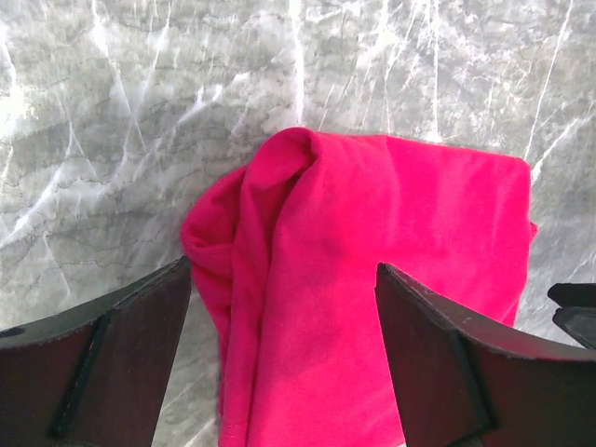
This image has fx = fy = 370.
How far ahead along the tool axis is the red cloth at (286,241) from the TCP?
19 millimetres
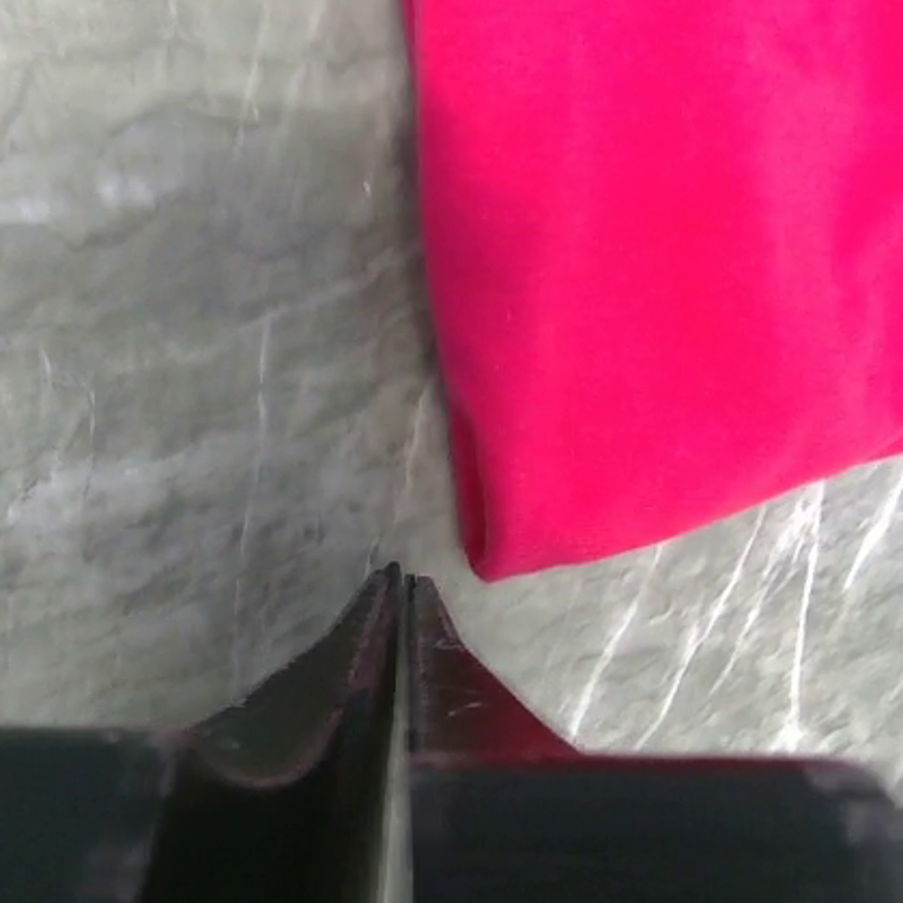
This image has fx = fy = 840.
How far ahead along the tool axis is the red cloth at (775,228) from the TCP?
59 millimetres
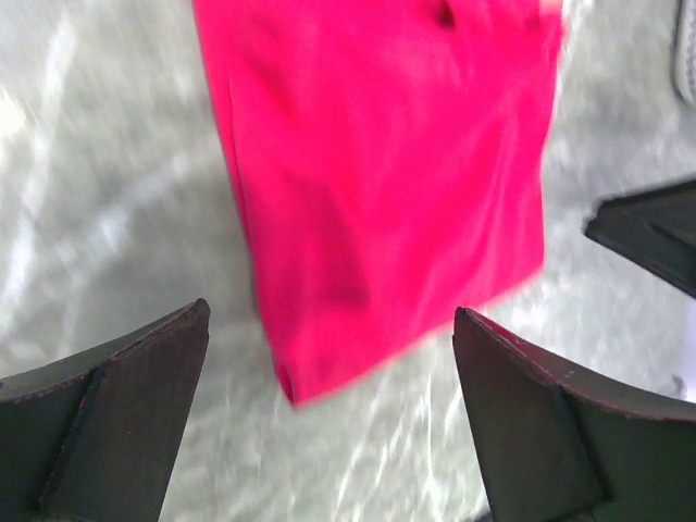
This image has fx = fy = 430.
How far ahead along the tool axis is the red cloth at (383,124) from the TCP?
105 millimetres
